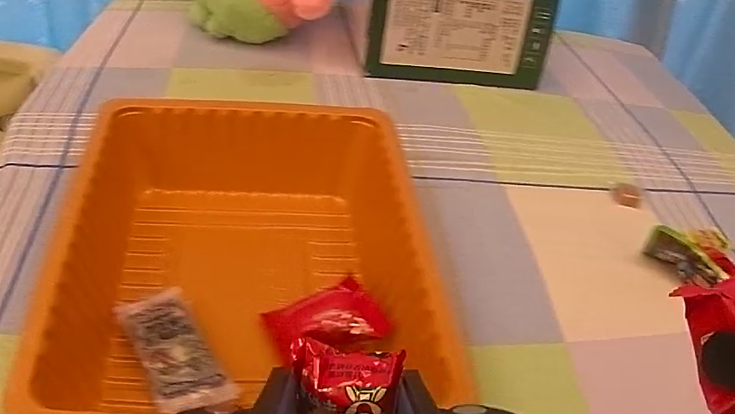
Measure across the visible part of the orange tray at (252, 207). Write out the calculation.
Physical size ≈ 21.7 cm
Edge pixels: (40, 275), (427, 240)
Size in the image = √((427 − 40)² + (275 − 240)²) = 389 px
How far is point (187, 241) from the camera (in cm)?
42.2
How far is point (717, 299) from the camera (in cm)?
19.8
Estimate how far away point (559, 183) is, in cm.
53.8
